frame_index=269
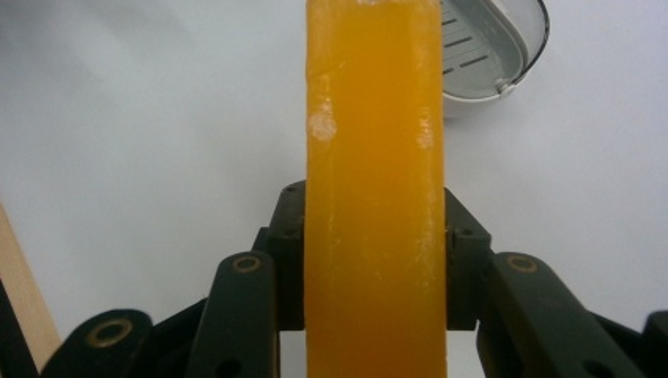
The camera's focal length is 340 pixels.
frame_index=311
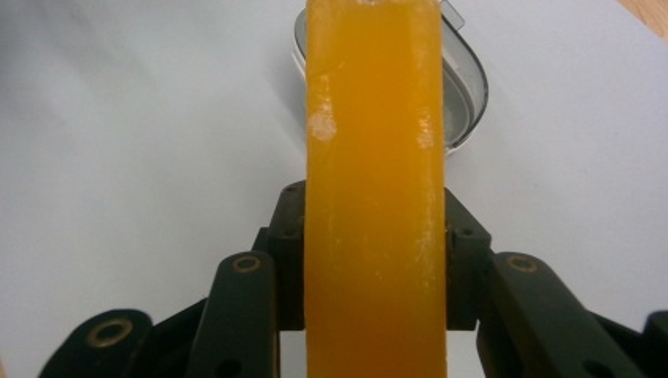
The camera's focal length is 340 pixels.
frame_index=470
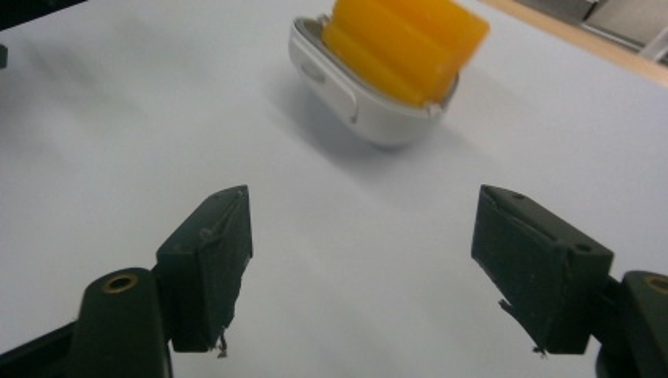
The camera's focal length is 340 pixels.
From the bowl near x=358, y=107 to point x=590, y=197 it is 16.7 centimetres.
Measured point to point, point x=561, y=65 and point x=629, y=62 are 6.9 centimetres apart.
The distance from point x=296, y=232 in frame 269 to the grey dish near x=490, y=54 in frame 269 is 18.2 centimetres.
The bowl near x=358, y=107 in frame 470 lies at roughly 21.5 centimetres from the camera.
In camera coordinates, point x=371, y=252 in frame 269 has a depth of 6.9 centimetres.
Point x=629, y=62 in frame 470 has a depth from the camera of 31.0 centimetres.
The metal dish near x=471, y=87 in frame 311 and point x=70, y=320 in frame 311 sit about 28.5 centimetres from each other.
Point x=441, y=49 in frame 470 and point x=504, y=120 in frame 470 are 9.8 centimetres apart.
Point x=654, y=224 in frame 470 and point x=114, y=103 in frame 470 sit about 41.3 centimetres from each other.
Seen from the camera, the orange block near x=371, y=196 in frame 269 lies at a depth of 7.0 centimetres.
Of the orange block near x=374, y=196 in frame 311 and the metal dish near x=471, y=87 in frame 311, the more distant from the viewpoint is the metal dish.
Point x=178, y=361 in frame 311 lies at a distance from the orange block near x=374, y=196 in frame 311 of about 4.8 centimetres.
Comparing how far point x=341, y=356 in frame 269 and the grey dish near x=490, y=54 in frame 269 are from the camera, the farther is the grey dish near x=490, y=54 in frame 269.
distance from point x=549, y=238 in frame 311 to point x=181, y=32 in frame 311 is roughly 30.9 centimetres
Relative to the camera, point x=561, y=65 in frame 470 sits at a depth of 30.0 centimetres.
